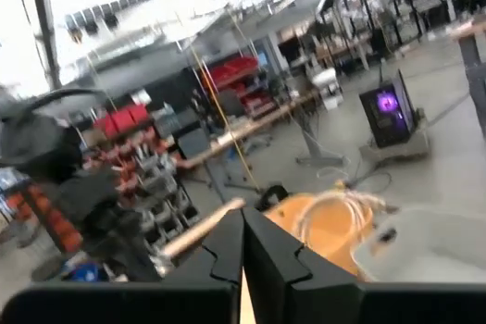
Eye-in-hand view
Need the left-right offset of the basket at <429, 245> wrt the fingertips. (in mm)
right: 304 mm
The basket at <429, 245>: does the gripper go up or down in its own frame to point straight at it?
down
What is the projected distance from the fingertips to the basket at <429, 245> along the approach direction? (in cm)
26.6 cm
